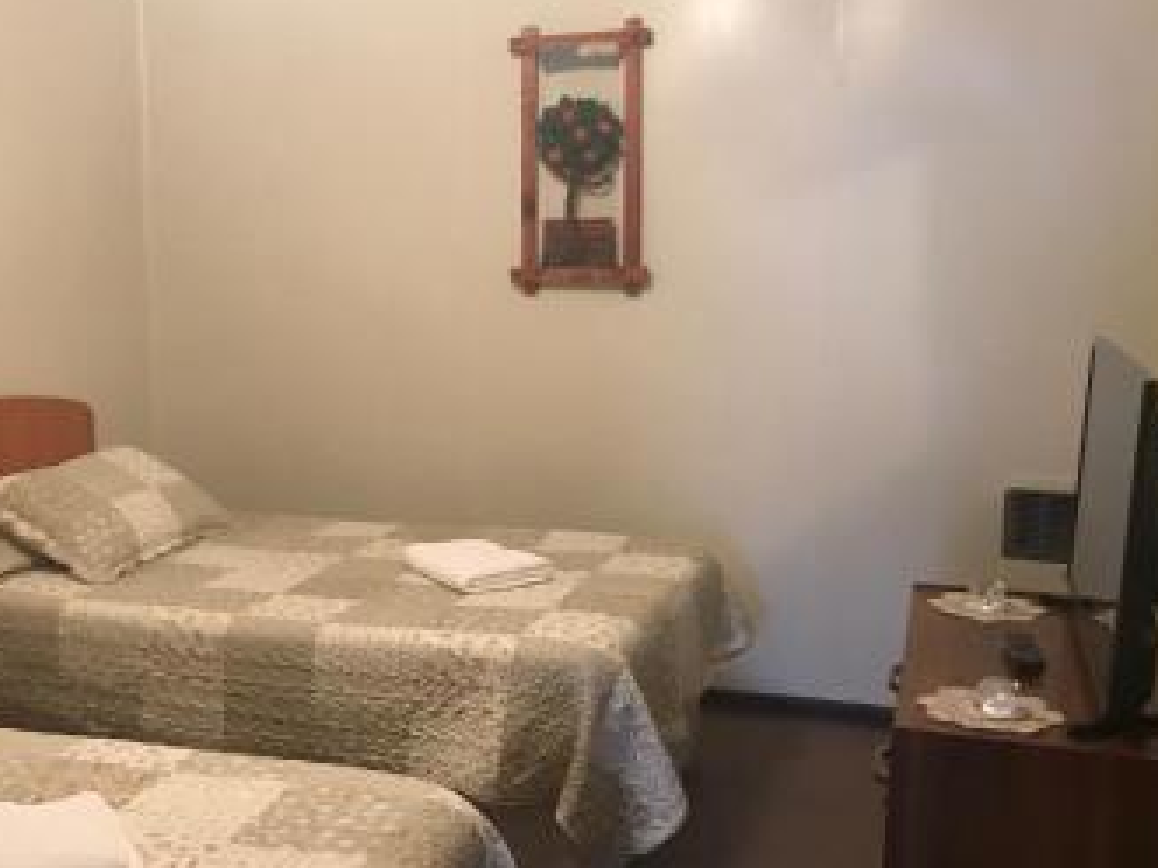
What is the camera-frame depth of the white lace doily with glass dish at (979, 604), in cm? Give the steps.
Edges: (931, 605), (1042, 606)
True span across the view ≈ 21.9 cm
Span in the image = √((1042 − 931)² + (606 − 605)²) = 111 px
Focal length ≈ 1400 px
Distance = focal length × true span / span in the image = 1400 × 21.9 / 111 = 276.2 cm
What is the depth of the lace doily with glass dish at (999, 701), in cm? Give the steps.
Edges: (917, 700), (1064, 716)
True span across the view ≈ 23.1 cm
Span in the image = √((1064 − 917)² + (716 − 700)²) = 148 px
Distance = focal length × true span / span in the image = 1400 × 23.1 / 148 = 218.5 cm
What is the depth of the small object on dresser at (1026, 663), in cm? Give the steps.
Edges: (1022, 632), (1022, 687)
True span across the view ≈ 9.5 cm
Span in the image = 687 − 632 = 55 px
Distance = focal length × true span / span in the image = 1400 × 9.5 / 55 = 241.8 cm
